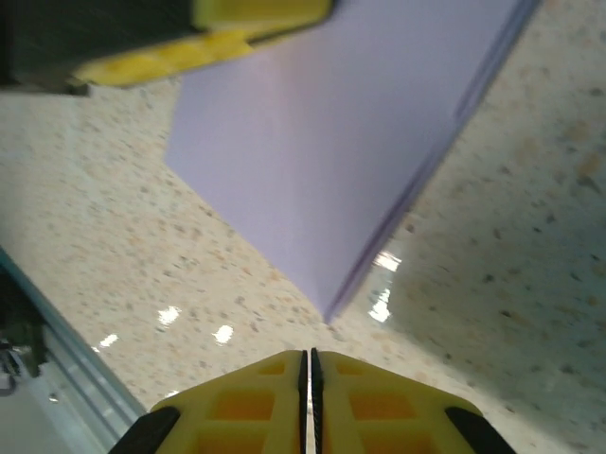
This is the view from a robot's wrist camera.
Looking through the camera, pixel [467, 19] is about 8 cm away.
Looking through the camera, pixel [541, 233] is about 8 cm away.
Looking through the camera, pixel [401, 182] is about 10 cm away.
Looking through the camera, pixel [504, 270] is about 8 cm away.
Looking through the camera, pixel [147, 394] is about 21 cm away.
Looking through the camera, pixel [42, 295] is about 29 cm away.
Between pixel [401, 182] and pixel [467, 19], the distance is 4 cm.
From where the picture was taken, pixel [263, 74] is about 11 cm away.
